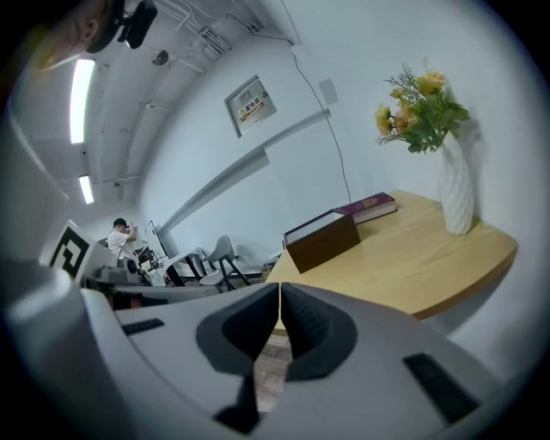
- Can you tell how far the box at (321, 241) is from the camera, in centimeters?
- approximately 33.6 centimetres
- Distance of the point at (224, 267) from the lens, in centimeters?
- approximately 137.4 centimetres
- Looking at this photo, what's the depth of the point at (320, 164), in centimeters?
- approximately 102.6 centimetres
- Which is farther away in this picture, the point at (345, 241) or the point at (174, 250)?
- the point at (174, 250)
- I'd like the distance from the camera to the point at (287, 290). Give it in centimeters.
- approximately 9.9 centimetres
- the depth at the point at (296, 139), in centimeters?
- approximately 102.5 centimetres
